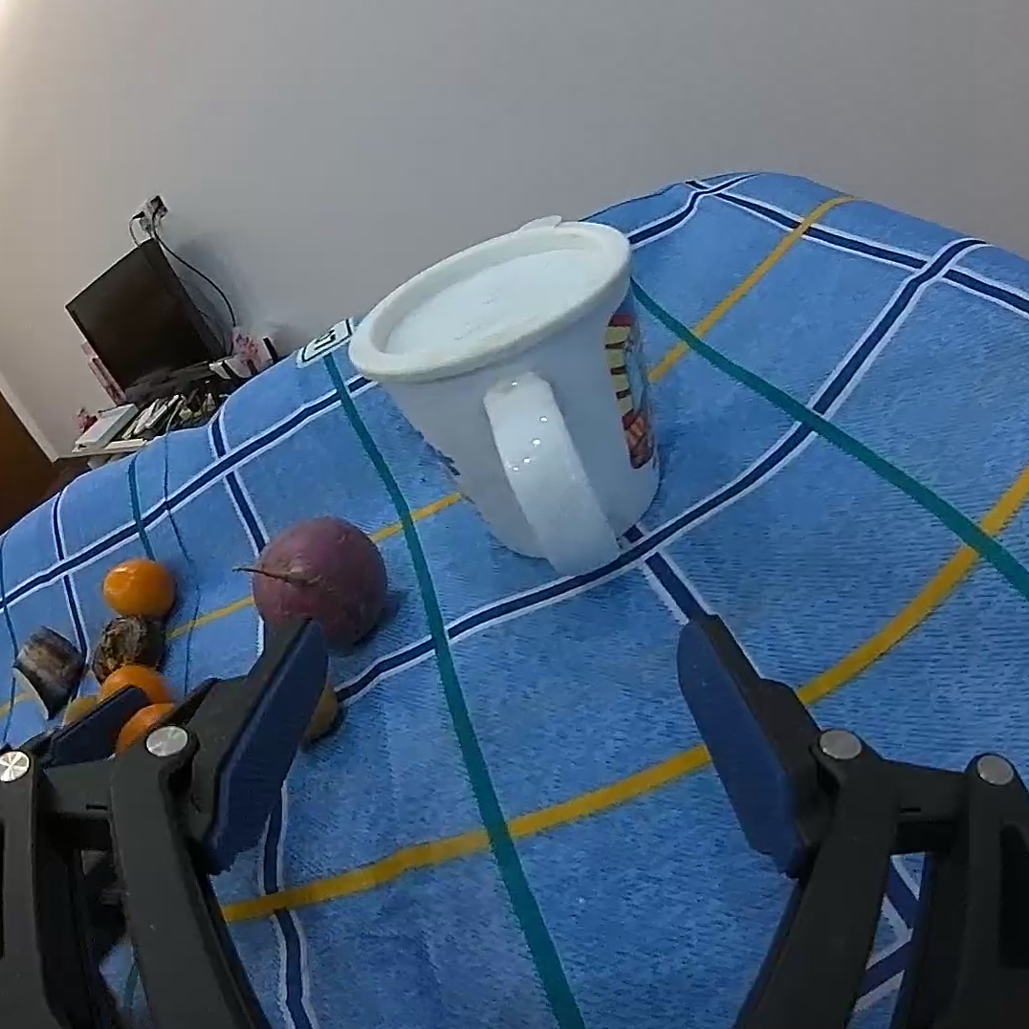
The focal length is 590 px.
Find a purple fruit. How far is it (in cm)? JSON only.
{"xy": [325, 570], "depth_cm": 19.9}
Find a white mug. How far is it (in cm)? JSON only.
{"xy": [511, 350], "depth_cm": 15.5}
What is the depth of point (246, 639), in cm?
24.6
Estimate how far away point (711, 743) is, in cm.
9.0
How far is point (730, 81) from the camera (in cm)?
79.1
